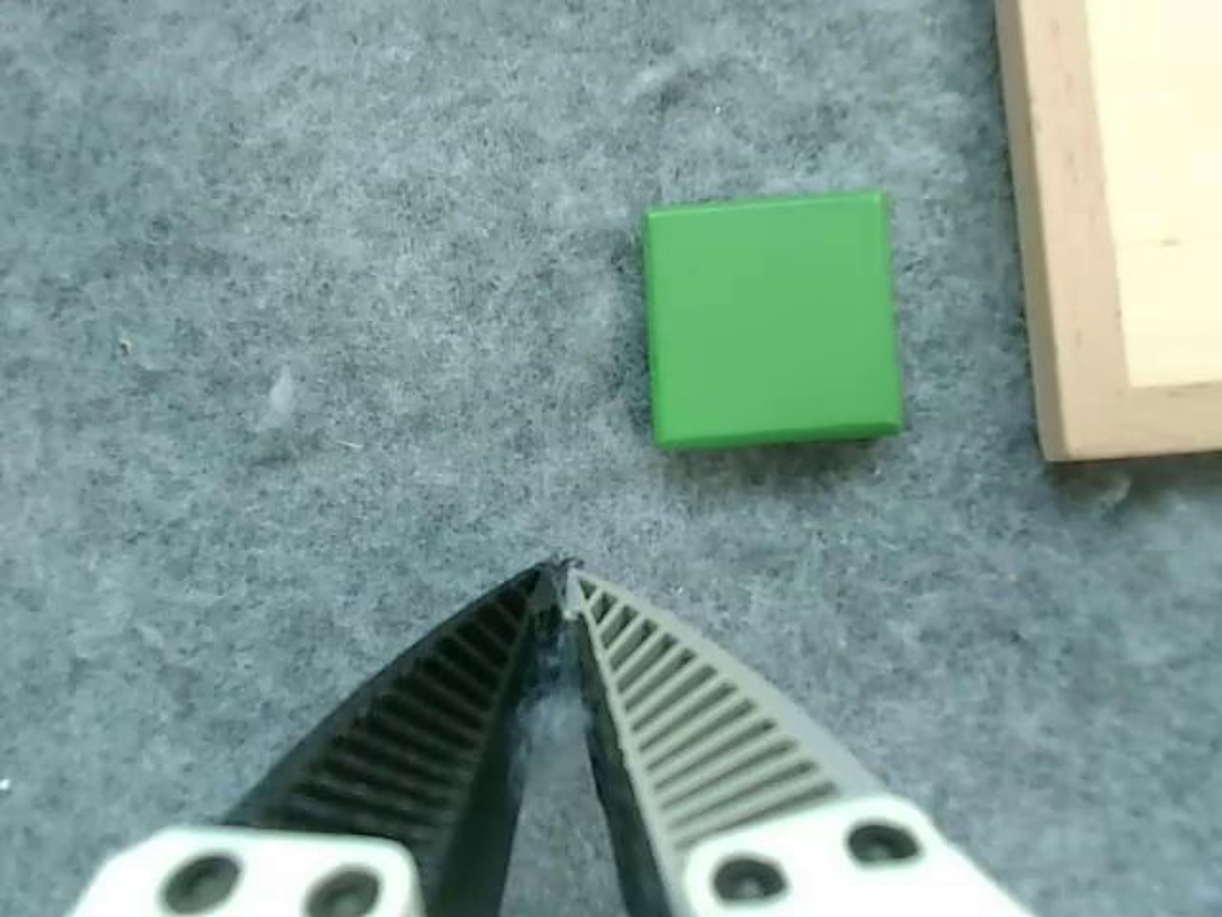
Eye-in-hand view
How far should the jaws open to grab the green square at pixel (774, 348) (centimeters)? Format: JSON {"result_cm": 3.4}
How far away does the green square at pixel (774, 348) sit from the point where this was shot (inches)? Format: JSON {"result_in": 4.8}
